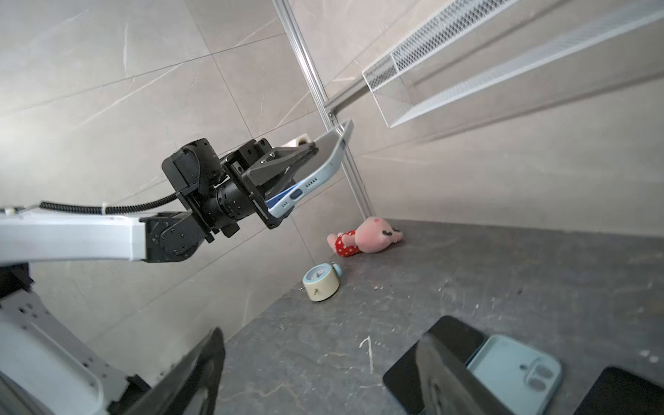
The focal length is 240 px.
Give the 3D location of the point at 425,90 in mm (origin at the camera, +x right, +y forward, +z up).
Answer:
(217, 578, 258)

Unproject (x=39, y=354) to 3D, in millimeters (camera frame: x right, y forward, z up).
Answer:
(-370, 289, -174)

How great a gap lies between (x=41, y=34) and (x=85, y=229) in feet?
1.924

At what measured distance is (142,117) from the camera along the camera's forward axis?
0.613 metres

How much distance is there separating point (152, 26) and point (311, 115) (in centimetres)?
49.4

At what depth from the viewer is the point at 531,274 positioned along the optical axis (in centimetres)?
41.4

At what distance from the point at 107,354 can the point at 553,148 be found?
1.059 meters

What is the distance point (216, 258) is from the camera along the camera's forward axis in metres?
0.707

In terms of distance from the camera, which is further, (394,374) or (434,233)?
(434,233)

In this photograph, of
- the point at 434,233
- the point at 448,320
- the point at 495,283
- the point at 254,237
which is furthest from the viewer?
the point at 254,237

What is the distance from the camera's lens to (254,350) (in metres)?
0.548

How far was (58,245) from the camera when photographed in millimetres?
279

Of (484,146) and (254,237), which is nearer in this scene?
(484,146)

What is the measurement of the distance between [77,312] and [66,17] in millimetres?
660

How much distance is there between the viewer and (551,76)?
0.407 meters

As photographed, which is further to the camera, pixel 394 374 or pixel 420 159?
pixel 420 159

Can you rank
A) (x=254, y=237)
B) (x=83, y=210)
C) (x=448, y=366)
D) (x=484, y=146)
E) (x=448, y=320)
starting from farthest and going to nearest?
(x=254, y=237), (x=484, y=146), (x=448, y=320), (x=83, y=210), (x=448, y=366)

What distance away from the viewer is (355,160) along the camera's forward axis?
2.996 ft

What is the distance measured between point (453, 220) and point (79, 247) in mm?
760

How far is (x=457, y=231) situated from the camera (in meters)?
0.610

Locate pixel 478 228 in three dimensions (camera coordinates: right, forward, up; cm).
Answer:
(34.0, 58.3, -4.7)

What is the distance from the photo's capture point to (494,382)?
30.4 centimetres

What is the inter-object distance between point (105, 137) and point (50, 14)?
276 millimetres
